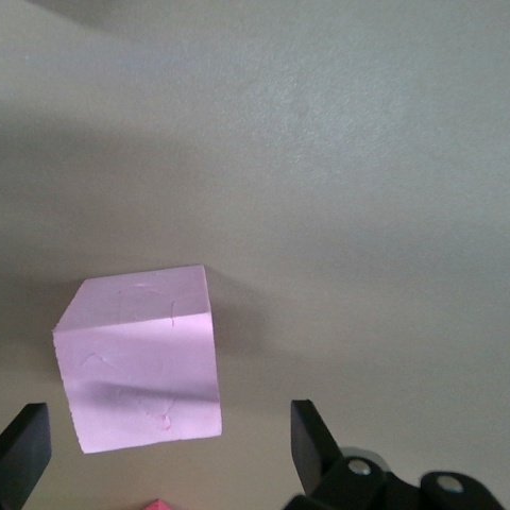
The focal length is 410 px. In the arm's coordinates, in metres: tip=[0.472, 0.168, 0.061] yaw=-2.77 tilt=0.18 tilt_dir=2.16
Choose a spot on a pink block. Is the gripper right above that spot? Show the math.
Pink block: at (133, 335)
Spot straight below the gripper: (171, 395)
Gap right in the picture ≈ -0.015 m
Gap up in the picture ≈ 0.028 m
Picture right, in the arm's axes = (cos(yaw), sin(yaw)) = (cos(-2.77), sin(-2.77)) = (-0.932, -0.363)
Picture up, in the arm's axes = (-sin(yaw), cos(yaw)) = (0.363, -0.932)
Move = gap right × picture right + gap up × picture up = -0.015 × (-0.932, -0.363) + 0.028 × (0.363, -0.932) = (0.024, -0.021) m
Goal = tip + move = (0.472, 0.168) + (0.024, -0.021) = (0.496, 0.147) m
Distance to move = √(0.024² + (-0.021)²) = 0.032 m
Lined up (within 0.02 m)? 0.032 ≥ 0.02, so no
